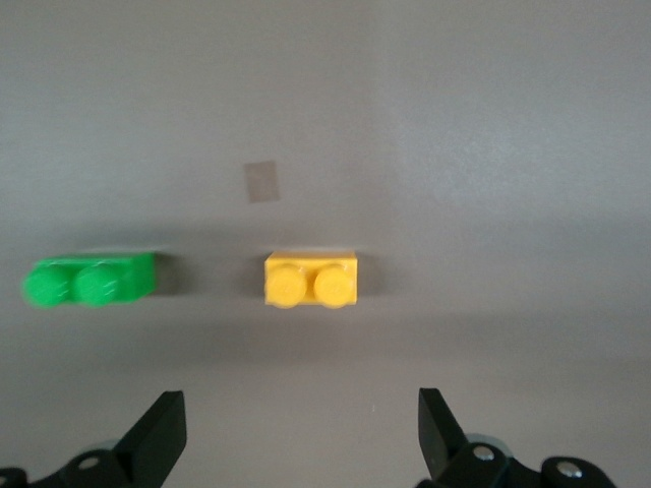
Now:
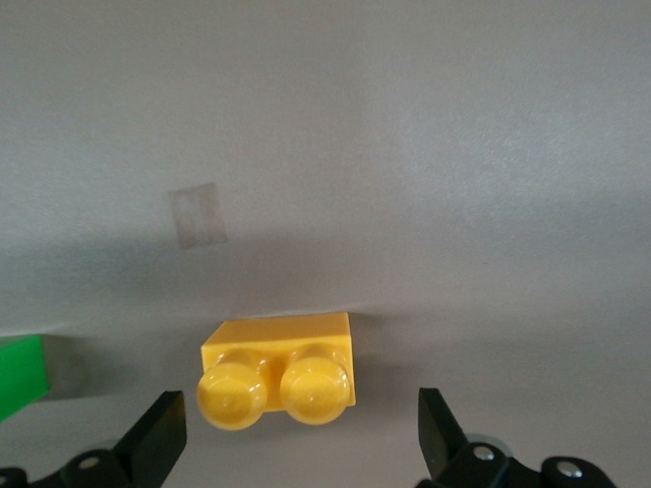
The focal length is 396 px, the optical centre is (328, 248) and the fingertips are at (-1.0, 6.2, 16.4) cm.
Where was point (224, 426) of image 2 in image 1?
[278, 305]
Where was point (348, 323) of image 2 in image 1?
[355, 256]
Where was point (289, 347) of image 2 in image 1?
[319, 263]
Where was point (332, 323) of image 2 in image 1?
[344, 256]
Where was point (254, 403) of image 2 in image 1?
[298, 291]
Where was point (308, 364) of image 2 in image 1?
[331, 272]
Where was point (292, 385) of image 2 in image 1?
[321, 282]
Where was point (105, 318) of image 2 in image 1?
[196, 244]
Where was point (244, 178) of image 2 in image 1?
[294, 159]
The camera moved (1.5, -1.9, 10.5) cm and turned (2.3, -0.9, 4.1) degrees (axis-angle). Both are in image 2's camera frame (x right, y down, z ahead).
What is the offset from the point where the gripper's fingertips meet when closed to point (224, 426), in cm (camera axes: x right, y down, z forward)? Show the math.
Same point in image 1: (278, 305)
Lens distortion: small
With the camera's turn undone = (278, 305) rotated by (-2.3, 0.9, -4.1) degrees = (289, 324)
Shift in y = 324 - 426 = -102 px
Pixels from centre = 324 - 248 = 76 px
Depth = (focal length · move down - pixels from centre · move ahead) / shift = (396 · (-1.9) - 76 · 10.5) / (-102) = (-752.4 - 798) / (-102) = -1550.4 / (-102) = 15.2 cm
Right of the camera = (x - centre x) · depth / focal length = (224 - 328) · 15.2 / 396 = -4.0 cm
Down from the camera = (y - centre y) · depth / focal length = (426 - 248) · 15.2 / 396 = 6.8 cm
From the fingertips = (right, down, depth) - fingertips = (-4.0, 6.8, 15.2) - (-1.0, 6.2, 16.4) = (-3.0, 0.6, -1.2) cm
Would the fingertips close on that exact spot? maybe
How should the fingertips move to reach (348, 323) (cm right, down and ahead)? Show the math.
Same point in image 1: (355, 256)
Lens distortion: small
With the camera's turn undone = (355, 256) rotated by (-2.3, 0.9, -4.1) degrees = (362, 270)
Shift in y = 270 - 323 = -53 px
Pixels from centre = 270 - 248 = 22 px
Depth = (focal length · move down - pixels from centre · move ahead) / shift = (396 · (-1.9) - 22 · 10.5) / (-53) = (-752.4 - 231) / (-53) = -983.4 / (-53) = 18.6 cm
Right of the camera = (x - centre x) · depth / focal length = (348 - 328) · 18.6 / 396 = 0.9 cm
Down from the camera = (y - centre y) · depth / focal length = (323 - 248) · 18.6 / 396 = 3.5 cm
From the fingertips = (right, down, depth) - fingertips = (0.9, 3.5, 18.6) - (-1.0, 6.2, 16.4) = (1.9, -2.7, 2.2) cm
Would the fingertips close on that exact spot? no
